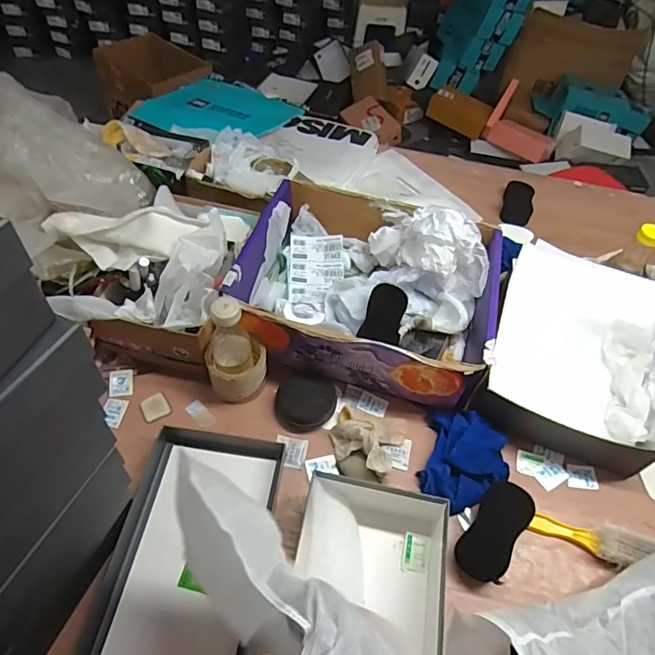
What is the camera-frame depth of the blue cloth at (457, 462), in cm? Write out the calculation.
Edges: (458, 412), (458, 514)
Actual size parallel to the image plane: about 14.9 cm
Apparent size = 514 - 412 = 102 px
Focal length: about 480 px
Distance = focal length * actual size / apparent size = 480 * 14.9 / 102 = 70.1 cm
